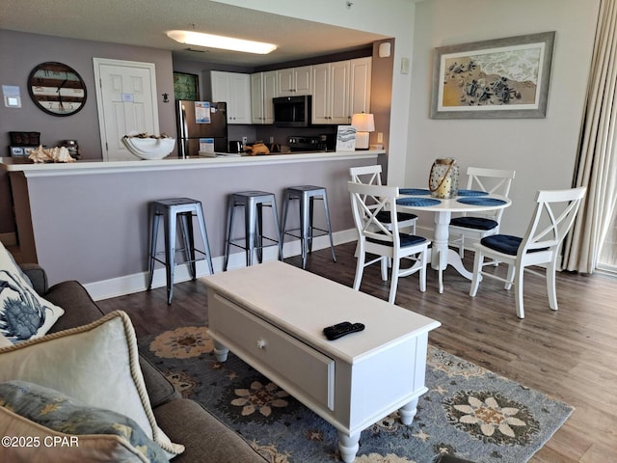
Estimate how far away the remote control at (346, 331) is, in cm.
175.0
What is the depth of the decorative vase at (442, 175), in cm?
376.0
